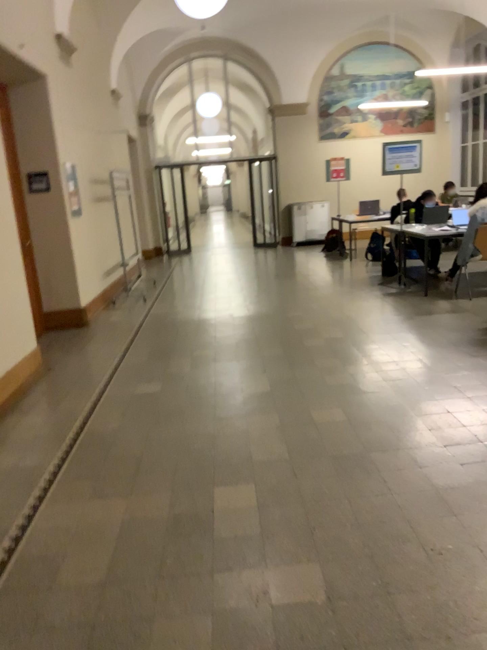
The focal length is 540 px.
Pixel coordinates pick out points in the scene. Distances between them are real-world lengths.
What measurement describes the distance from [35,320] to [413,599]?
3700 mm

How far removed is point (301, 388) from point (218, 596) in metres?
2.04

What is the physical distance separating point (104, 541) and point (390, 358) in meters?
2.70

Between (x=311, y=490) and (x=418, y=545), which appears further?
(x=311, y=490)

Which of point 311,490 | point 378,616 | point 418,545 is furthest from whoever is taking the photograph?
point 311,490

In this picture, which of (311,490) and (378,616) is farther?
(311,490)

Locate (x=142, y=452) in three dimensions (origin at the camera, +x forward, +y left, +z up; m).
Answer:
(3.11, 0.57, -0.77)

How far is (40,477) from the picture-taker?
293 centimetres

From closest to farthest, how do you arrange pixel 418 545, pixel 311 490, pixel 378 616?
pixel 378 616 → pixel 418 545 → pixel 311 490

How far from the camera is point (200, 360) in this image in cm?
466

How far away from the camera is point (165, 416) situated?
11.8ft

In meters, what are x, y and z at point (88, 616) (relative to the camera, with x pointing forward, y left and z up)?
(1.88, 0.53, -1.04)

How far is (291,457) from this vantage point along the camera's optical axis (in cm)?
287

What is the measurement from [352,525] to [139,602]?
89 centimetres

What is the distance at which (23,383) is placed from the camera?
4.32m

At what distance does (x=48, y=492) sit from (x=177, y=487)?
667 mm

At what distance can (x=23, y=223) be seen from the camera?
14.8 ft

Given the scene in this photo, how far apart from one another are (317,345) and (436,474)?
7.55 feet

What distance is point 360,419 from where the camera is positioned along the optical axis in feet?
10.6

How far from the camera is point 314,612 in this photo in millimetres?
1800

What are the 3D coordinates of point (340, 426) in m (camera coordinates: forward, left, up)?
(3.17, -0.57, -0.63)

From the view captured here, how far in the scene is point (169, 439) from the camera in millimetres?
3236
